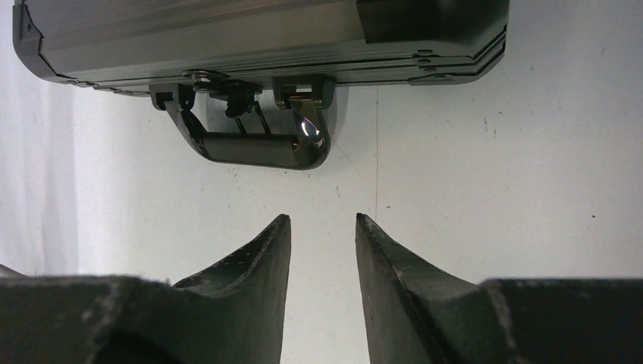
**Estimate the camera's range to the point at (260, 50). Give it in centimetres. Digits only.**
14.7

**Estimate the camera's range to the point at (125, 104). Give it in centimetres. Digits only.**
35.5

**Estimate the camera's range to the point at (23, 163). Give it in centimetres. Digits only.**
48.2

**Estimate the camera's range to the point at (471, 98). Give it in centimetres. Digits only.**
19.4

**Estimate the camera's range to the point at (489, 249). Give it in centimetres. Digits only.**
19.4

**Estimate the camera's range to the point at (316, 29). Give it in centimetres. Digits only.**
13.2

